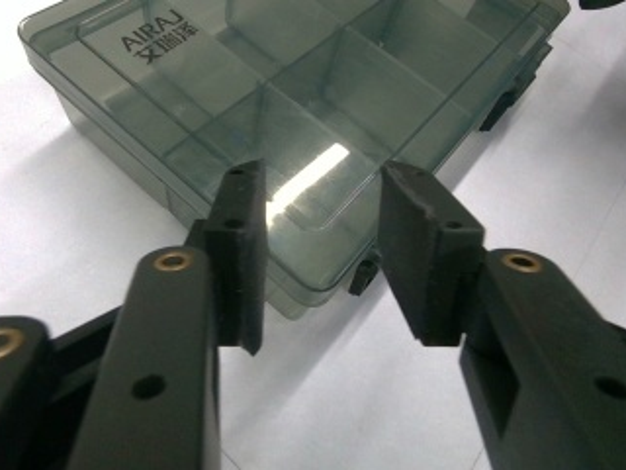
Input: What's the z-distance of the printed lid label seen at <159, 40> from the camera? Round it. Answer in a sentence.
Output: The printed lid label seen at <159, 40> sits about 15 cm away.
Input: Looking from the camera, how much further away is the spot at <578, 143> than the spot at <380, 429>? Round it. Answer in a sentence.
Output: Depth difference is 9 cm.
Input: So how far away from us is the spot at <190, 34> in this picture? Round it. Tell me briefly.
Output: Somewhere near 16 cm.
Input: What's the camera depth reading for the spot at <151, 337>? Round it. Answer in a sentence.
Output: It's roughly 6 cm from the lens.
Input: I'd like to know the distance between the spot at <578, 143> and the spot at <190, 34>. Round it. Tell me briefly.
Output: Just about 21 cm.
